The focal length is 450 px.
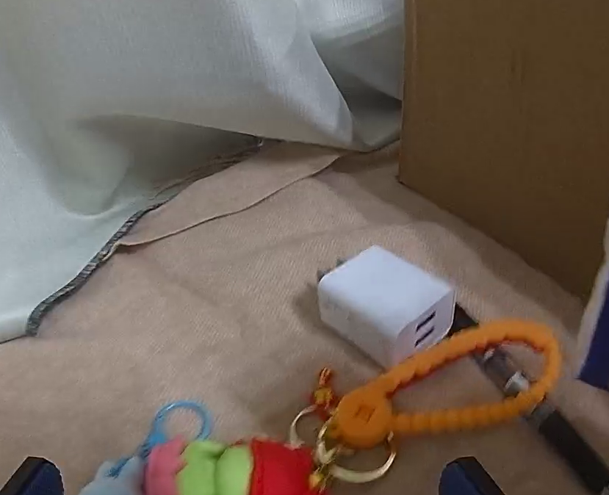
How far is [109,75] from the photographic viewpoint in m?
0.201

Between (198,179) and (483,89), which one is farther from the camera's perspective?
(198,179)

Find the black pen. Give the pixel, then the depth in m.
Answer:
(558, 439), 0.144 m

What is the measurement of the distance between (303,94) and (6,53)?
0.546 feet

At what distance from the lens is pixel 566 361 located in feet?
0.581

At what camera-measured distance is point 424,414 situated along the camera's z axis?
153 mm

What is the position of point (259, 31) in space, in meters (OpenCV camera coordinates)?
(-0.019, -0.111, 0.211)

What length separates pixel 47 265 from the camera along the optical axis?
0.241 m

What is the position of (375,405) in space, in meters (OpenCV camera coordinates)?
(0.027, 0.056, 0.155)

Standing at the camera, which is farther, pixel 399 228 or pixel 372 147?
pixel 372 147

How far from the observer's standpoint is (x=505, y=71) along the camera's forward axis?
192 mm

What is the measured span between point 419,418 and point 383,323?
3.8 cm

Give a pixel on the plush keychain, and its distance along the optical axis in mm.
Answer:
[198,494], 121 mm

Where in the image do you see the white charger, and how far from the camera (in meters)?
(386, 303), 0.173 meters

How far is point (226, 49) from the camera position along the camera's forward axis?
210 millimetres

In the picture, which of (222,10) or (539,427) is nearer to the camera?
(539,427)

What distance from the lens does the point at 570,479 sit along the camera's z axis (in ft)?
0.439

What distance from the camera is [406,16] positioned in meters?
0.226

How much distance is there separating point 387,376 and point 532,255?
12.3 cm

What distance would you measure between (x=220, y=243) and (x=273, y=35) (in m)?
0.118
